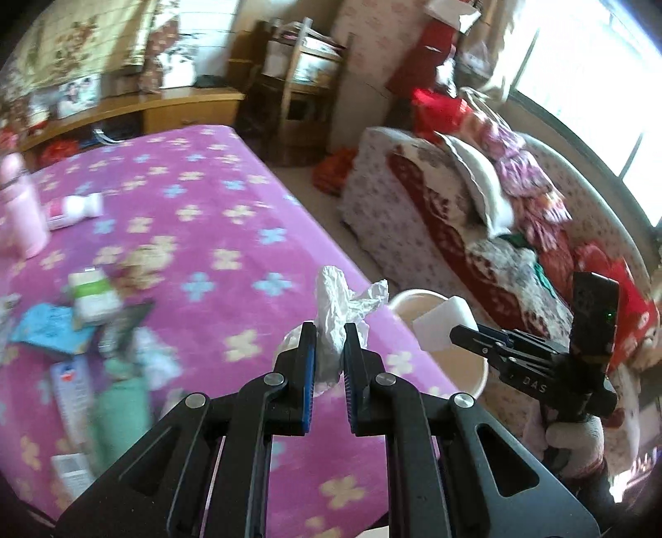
The distance from the camera to the spot at pixel [489, 153] is 80.9 centimetres.
The distance from the camera to the spot at pixel [198, 213] is 36.2 centimetres.
The distance from the camera to the spot at pixel [375, 278] is 105.0 centimetres.
The distance from the camera to the spot at pixel [437, 246] is 76.4 centimetres.
The distance from the camera to the spot at pixel [362, 248] is 113.8 centimetres.
The distance from the camera to the spot at pixel [353, 251] is 111.3 centimetres.
